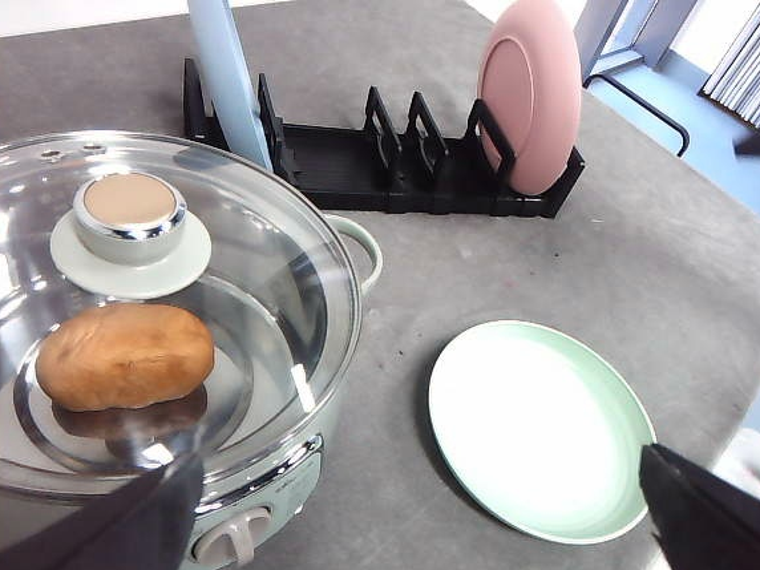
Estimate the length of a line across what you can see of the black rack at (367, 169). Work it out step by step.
Real size: about 12.0 cm
Edges: (412, 210), (423, 100)
Size in pixels = sqrt((423 - 412)^2 + (210 - 100)^2) = 111 px
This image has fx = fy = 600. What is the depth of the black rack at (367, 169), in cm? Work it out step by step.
Depth = focal length * real size / size in pixels = 600 * 12.0 / 111 = 64.9 cm
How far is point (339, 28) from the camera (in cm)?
87.9
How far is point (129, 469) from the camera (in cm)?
35.7
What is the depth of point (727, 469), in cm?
55.2
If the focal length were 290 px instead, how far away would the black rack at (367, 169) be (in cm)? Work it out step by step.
Depth = focal length * real size / size in pixels = 290 * 12.0 / 111 = 31.4 cm
